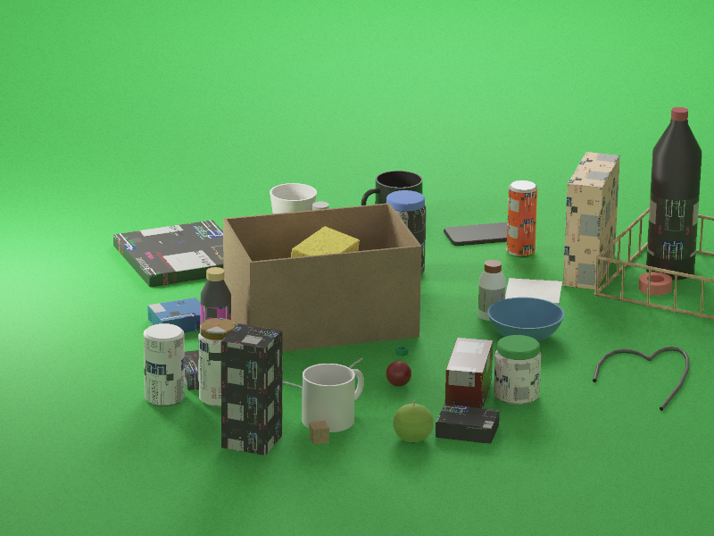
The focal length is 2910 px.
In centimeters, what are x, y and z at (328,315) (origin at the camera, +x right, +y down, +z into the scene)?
(-4.8, 8.1, 495.1)

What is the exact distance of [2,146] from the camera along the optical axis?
19.096 feet

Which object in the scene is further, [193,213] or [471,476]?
[193,213]

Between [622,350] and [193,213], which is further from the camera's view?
[193,213]

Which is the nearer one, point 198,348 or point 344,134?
point 198,348

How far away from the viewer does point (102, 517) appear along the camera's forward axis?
14.444ft

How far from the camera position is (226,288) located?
16.132 feet

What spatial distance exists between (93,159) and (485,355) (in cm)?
128.2

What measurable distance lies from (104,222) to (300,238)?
525mm

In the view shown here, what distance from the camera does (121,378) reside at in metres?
4.849

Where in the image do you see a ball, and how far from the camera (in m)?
[398, 373], 4.808 m

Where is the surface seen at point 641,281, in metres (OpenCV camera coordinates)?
(0.508, 0.025, 5.199)

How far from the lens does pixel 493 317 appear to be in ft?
16.476

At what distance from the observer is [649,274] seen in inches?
201.48

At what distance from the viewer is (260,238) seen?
16.657 feet

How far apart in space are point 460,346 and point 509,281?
1.471 feet

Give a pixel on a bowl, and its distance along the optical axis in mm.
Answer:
(526, 317), 5058 mm

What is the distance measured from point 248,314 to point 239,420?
1.211 ft

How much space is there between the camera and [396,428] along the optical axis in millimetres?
4627
